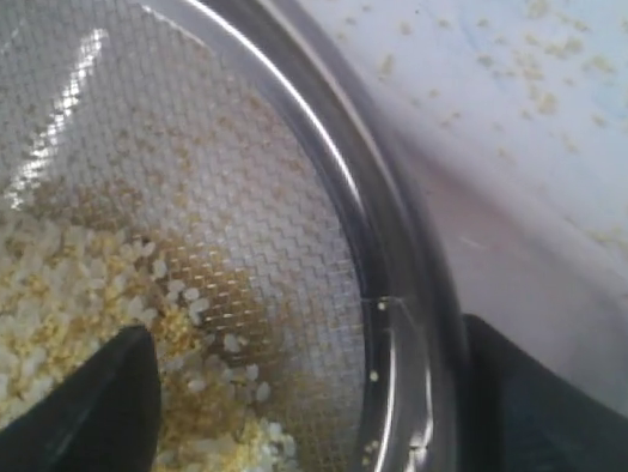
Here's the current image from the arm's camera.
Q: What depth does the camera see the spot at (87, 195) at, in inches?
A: 5 inches.
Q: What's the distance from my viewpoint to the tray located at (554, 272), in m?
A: 0.13 metres.
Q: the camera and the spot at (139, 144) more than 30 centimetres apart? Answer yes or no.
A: No.
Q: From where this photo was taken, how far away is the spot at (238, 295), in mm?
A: 130 millimetres.
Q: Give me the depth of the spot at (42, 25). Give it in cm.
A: 13 centimetres.
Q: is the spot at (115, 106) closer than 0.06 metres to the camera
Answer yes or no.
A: No.
